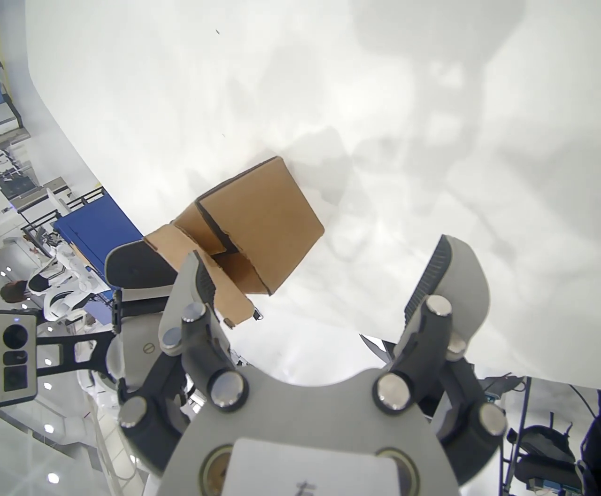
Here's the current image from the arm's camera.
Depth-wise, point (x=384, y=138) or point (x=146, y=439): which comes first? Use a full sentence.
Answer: In this photo, of point (x=384, y=138) and point (x=146, y=439), the one closer to the camera is point (x=146, y=439).
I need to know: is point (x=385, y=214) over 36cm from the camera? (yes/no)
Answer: no
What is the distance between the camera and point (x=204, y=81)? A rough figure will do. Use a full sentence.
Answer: In this image, the depth of point (x=204, y=81) is roughly 18cm.
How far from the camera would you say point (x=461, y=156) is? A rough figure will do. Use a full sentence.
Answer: Measured from the camera, point (x=461, y=156) is 12cm away.
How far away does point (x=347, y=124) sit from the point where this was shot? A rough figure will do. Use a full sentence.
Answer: Point (x=347, y=124) sits 14cm from the camera.
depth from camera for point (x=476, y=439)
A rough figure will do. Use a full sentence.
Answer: From the viewpoint of this photo, point (x=476, y=439) is 6cm away.
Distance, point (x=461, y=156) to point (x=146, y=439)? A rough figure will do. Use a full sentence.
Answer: The distance from point (x=461, y=156) to point (x=146, y=439) is 17cm.
